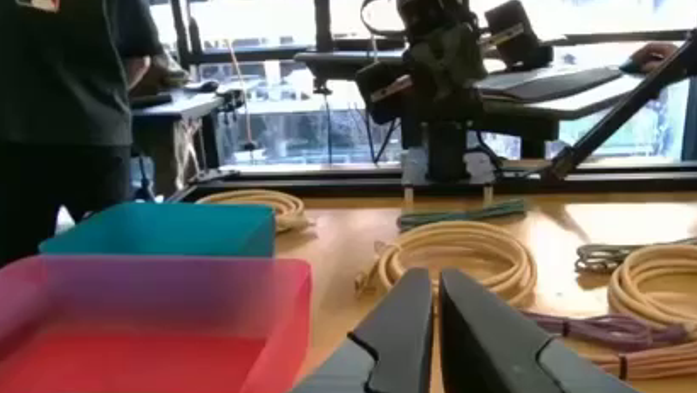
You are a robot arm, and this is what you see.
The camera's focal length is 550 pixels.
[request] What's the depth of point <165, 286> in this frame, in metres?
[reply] Approx. 0.467 metres.
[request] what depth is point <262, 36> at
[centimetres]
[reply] Approx. 246.5 centimetres.
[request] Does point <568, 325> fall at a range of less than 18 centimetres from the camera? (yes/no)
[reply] No.
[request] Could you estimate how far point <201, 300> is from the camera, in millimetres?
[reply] Approx. 464 millimetres.
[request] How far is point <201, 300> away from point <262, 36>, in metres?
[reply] Approx. 2.168 metres.
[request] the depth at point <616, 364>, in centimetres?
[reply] Approx. 36.8 centimetres.
